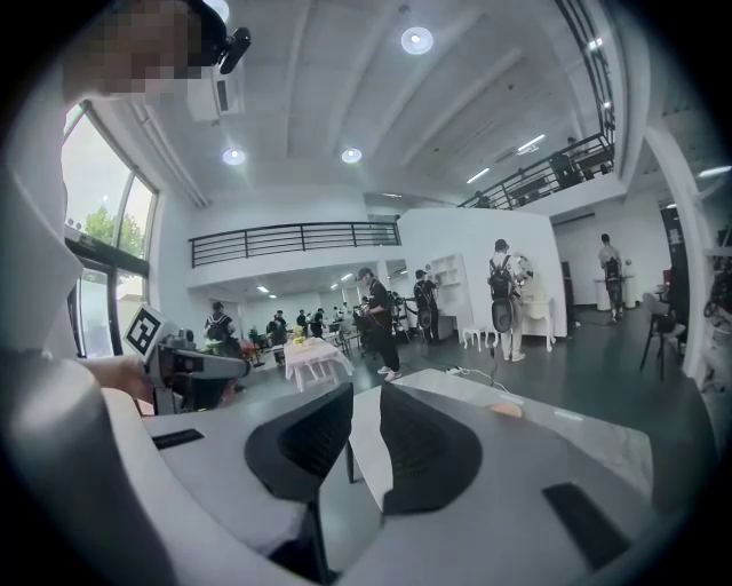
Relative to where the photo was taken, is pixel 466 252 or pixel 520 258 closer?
pixel 520 258

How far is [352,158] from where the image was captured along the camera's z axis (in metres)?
3.857

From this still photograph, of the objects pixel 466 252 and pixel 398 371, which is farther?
pixel 466 252

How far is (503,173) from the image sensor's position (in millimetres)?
5223

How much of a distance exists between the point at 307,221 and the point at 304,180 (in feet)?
4.935

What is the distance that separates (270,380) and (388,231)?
5225mm

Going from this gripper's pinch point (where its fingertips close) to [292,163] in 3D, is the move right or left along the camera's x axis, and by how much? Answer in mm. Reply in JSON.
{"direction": "left", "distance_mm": 2348}

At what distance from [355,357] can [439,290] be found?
8.667ft

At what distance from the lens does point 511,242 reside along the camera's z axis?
2.545 metres

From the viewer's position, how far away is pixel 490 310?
3.162 meters

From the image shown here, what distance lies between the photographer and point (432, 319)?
3.648 m

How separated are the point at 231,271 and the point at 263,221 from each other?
1.618 metres

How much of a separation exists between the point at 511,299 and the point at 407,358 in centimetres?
210.5

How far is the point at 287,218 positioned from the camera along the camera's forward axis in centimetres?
431.4

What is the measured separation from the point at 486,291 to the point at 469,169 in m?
6.110

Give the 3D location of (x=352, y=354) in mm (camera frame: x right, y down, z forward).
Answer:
(-345, 1435, 4183)

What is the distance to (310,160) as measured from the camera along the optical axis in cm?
459.9

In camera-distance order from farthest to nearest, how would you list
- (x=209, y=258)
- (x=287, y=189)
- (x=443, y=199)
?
1. (x=443, y=199)
2. (x=287, y=189)
3. (x=209, y=258)

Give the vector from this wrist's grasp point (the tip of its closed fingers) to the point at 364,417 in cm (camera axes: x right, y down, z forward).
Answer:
(-0.4, 49.9, 59.1)

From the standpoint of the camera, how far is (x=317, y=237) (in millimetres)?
4528

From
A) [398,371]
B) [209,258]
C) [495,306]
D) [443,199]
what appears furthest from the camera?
[443,199]

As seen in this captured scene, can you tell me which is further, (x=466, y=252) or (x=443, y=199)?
(x=443, y=199)

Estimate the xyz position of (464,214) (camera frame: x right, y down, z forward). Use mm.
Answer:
(2162, -1814, 3279)

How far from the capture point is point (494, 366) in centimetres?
208.4

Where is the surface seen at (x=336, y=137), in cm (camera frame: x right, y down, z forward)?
(-89.1, -476.6, 403.4)

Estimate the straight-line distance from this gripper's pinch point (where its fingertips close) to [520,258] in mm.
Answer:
3641

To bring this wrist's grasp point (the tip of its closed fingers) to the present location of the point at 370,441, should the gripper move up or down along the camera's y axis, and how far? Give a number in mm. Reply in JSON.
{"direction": "down", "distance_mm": 493}
